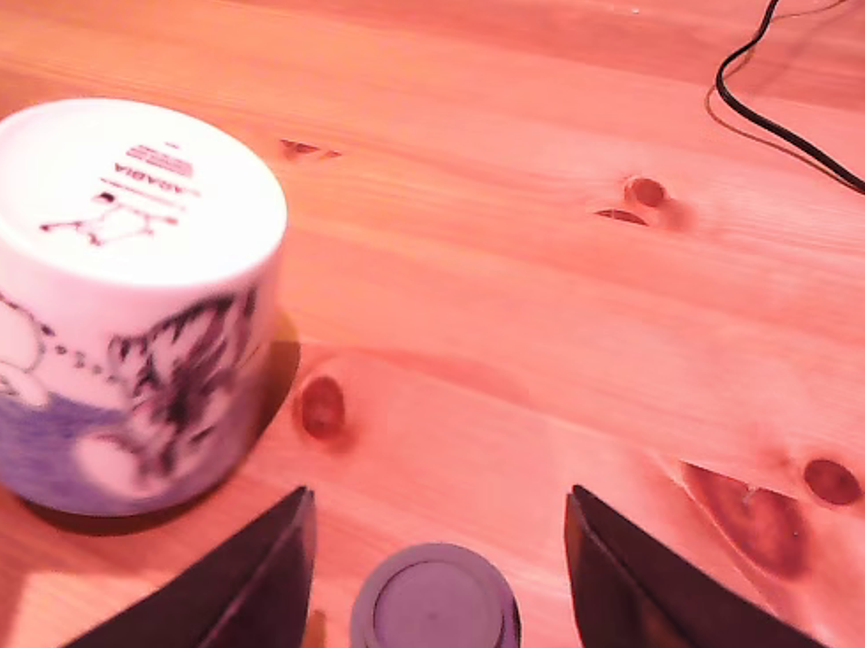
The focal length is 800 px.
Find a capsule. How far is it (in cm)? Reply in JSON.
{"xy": [434, 629], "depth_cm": 17.2}
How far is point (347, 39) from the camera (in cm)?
40.9
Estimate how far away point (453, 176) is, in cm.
33.4
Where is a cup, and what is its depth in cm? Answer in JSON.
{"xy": [117, 294], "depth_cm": 17.9}
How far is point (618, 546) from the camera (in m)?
0.108
